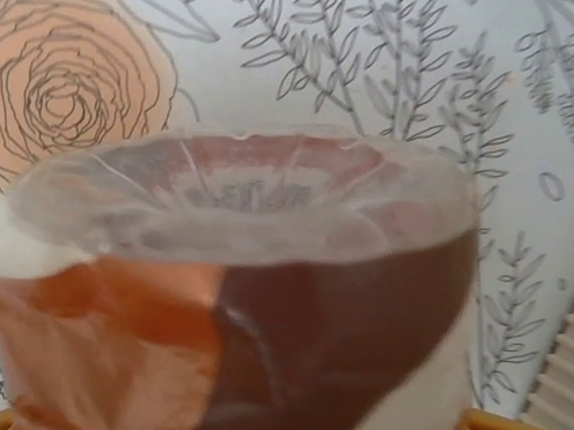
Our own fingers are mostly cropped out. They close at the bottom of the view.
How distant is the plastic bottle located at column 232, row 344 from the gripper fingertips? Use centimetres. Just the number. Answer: 5
